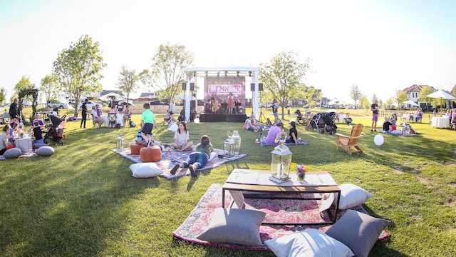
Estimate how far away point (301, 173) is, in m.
3.779
